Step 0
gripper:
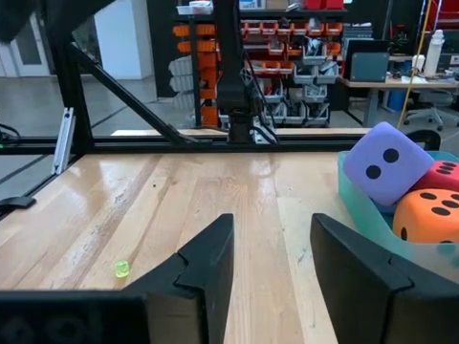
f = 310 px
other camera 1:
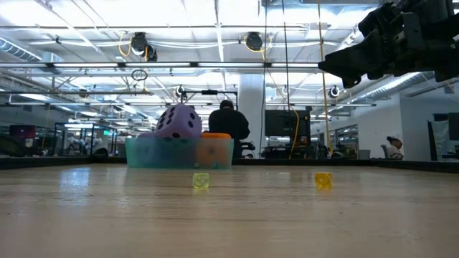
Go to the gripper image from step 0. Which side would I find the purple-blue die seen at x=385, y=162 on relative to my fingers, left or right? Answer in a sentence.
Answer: With respect to the fingers, the purple-blue die seen at x=385, y=162 is located on the right.
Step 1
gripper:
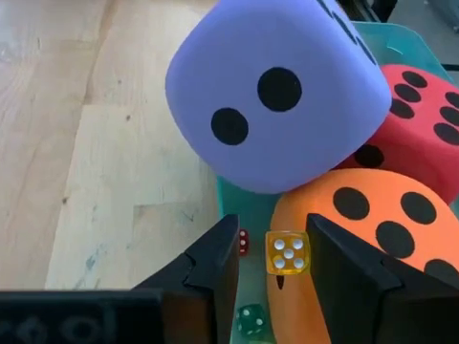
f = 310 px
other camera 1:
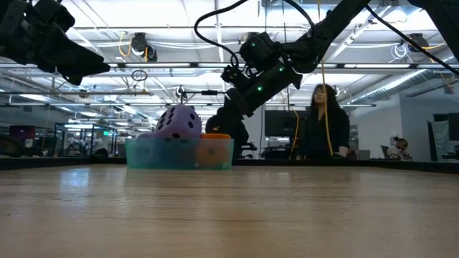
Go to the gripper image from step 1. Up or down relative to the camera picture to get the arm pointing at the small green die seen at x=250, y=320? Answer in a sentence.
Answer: Per the wrist feed, pointing the jaws at the small green die seen at x=250, y=320 needs a move down.
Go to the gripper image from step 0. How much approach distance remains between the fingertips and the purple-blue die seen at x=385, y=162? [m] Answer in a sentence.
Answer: The approach-axis offset between the TCP and the purple-blue die seen at x=385, y=162 is 0.247 m.
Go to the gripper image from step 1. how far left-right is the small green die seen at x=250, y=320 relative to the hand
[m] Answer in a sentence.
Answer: Centering the tool tip on the small green die seen at x=250, y=320 calls for a sideways translation of 0.006 m left.
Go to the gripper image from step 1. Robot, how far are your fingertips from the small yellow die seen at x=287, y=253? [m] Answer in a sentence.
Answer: The small yellow die seen at x=287, y=253 lies roughly 0.012 m from the fingertips.
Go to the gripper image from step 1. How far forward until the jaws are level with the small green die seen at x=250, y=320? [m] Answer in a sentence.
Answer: Depth-wise, along the approach, the small green die seen at x=250, y=320 lies in front of the fingers by 0.040 m.
